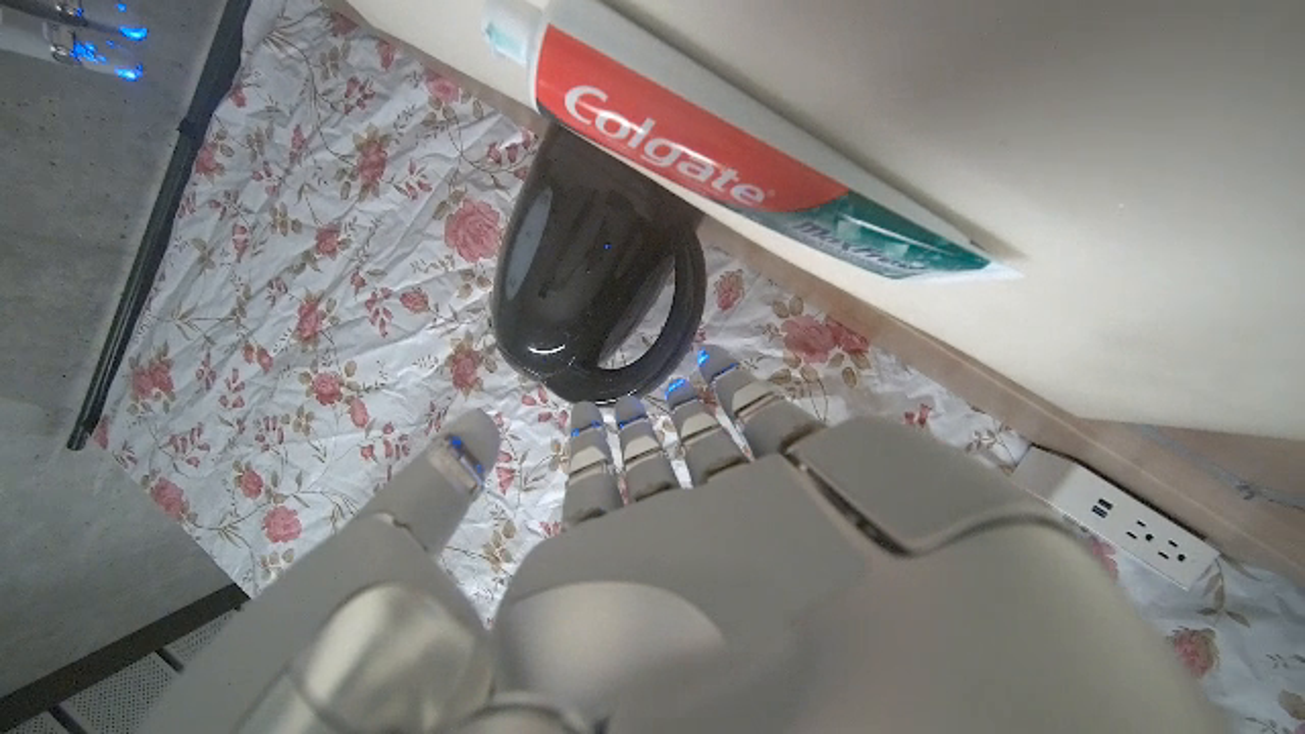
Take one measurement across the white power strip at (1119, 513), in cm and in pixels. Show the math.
Real span ~ 5.0 cm
Opposite edges: (1103, 540), (1130, 495)
Span in the image = sqrt((1130 - 1103)**2 + (540 - 495)**2) = 52 px
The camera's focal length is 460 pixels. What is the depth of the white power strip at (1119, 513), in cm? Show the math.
Depth = focal length * real span / span in the image = 460 * 5.0 / 52 = 44.2 cm
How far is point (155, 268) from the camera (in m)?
0.83
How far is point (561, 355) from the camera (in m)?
0.42
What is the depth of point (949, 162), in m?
0.12
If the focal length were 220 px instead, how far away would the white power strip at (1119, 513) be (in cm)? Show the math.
Depth = focal length * real span / span in the image = 220 * 5.0 / 52 = 21.2 cm
